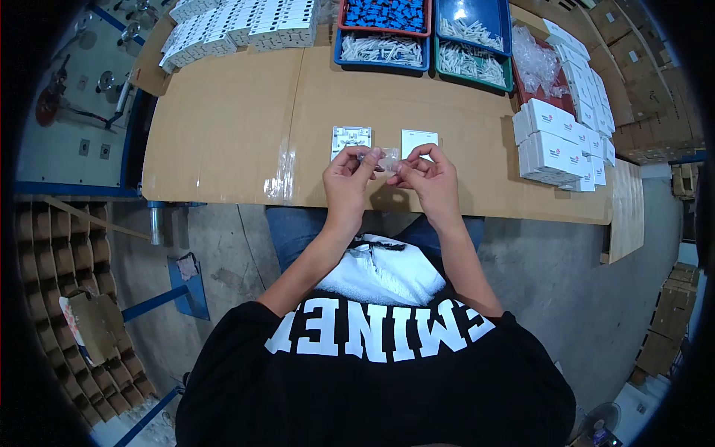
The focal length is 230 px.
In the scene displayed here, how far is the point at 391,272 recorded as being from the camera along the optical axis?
35.4cm

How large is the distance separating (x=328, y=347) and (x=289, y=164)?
406 mm

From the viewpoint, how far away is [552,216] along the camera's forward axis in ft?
1.649

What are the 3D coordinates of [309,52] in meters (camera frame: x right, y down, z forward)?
(-0.148, -0.448, 0.493)

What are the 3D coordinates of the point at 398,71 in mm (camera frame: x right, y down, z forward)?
(90, -366, 488)

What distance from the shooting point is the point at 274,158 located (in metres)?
0.506

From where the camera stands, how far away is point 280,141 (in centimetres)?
50.2

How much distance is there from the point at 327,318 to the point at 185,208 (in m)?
1.467

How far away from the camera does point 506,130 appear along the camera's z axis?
497mm

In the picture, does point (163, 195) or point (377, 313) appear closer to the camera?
point (377, 313)

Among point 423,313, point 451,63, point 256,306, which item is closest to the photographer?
point 423,313

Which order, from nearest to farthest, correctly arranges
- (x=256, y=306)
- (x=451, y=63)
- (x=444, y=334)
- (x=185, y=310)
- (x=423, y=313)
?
(x=444, y=334) < (x=423, y=313) < (x=256, y=306) < (x=451, y=63) < (x=185, y=310)

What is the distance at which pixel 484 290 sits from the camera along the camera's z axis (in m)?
0.342

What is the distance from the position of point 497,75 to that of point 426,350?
0.679 metres

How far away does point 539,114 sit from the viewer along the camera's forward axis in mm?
373

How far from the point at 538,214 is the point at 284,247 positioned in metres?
0.674

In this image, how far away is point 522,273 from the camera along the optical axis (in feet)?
3.826

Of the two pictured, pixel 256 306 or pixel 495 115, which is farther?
pixel 495 115

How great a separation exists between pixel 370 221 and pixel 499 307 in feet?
2.967

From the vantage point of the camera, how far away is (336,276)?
0.323 m

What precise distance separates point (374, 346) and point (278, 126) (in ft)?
1.660

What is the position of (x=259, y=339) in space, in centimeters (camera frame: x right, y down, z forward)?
(-14.0, 16.6, 25.3)

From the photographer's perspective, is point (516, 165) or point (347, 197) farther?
point (516, 165)
